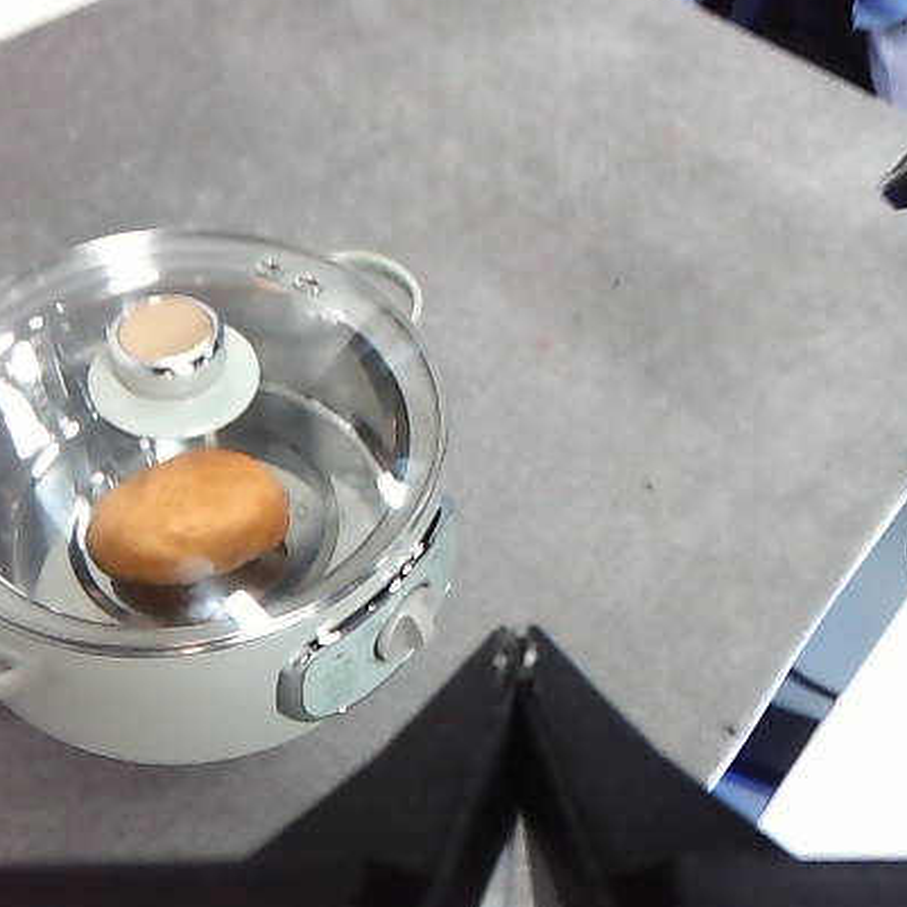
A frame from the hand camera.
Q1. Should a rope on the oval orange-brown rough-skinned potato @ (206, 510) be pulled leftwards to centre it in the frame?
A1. No.

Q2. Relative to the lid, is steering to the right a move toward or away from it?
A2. Away from.

